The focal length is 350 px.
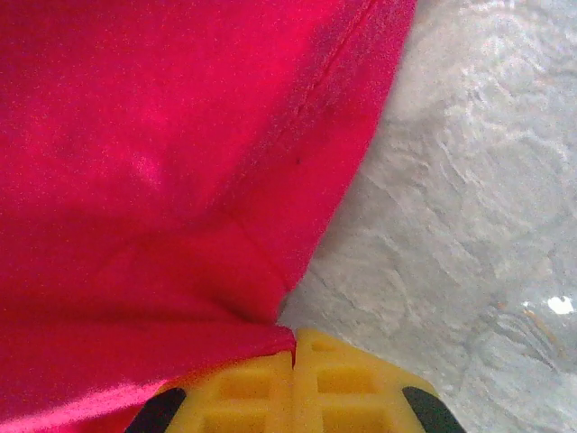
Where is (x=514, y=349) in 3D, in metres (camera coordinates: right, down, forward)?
(0.057, 0.034, 0.089)

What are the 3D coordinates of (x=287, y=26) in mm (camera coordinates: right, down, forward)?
(-1, -48, 87)

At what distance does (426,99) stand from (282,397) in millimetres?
74

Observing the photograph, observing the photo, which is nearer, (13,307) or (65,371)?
(65,371)

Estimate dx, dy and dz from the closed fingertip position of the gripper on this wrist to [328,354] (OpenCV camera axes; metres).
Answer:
(0.008, -0.005, -0.016)

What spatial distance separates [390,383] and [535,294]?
0.048m

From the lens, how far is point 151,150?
4.00 inches

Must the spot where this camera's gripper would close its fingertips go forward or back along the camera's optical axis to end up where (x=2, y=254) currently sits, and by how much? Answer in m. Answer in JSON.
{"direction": "forward", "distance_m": 0.020}

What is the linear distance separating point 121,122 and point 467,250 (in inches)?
4.06

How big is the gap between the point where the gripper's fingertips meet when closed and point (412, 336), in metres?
0.033

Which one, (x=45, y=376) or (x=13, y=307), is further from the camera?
(x=13, y=307)

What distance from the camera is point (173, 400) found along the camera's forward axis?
0.061 m

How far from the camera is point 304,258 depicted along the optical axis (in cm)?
9.7

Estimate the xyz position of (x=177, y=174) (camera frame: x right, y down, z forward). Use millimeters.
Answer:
(-32, -12, 100)

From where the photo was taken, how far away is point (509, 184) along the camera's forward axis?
84mm

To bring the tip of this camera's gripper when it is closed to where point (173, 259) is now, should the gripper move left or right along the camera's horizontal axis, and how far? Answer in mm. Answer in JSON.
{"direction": "left", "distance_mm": 33}

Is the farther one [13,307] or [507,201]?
[13,307]

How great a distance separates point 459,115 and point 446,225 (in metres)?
0.027

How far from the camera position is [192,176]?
9.8 cm

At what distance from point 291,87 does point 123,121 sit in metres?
0.052

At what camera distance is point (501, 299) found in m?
0.088

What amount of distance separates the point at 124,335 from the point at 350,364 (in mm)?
56

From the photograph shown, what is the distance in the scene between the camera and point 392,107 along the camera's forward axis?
0.089 m

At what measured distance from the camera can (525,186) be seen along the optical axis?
0.083m

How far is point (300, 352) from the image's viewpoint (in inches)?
3.09
